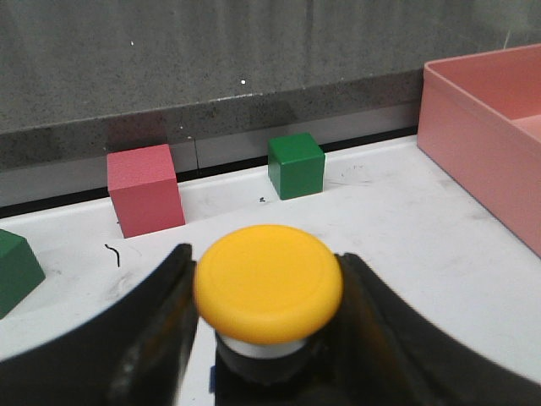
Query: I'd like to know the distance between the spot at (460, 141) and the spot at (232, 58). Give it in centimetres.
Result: 27.6
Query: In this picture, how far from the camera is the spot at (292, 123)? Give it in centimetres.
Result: 46.8
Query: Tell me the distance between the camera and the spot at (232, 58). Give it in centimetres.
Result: 50.4
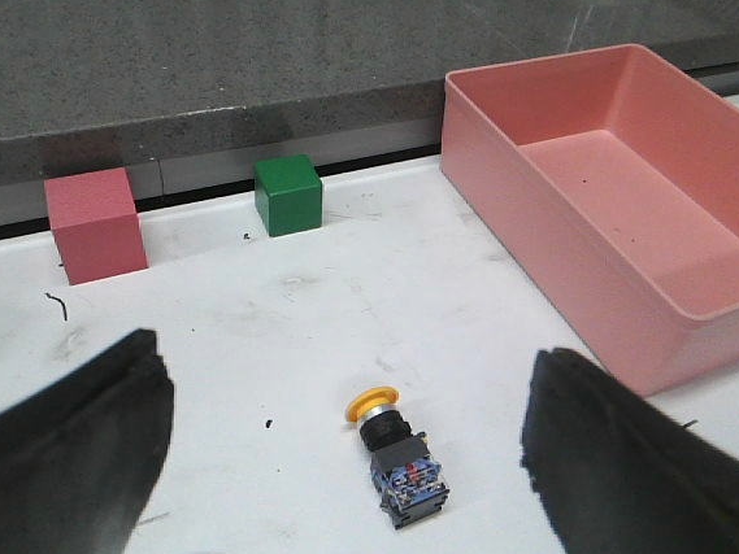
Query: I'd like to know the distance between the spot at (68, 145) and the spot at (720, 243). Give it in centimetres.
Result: 56.8
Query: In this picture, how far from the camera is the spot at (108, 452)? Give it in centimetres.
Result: 8.8
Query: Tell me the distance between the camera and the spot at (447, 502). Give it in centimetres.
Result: 40.1
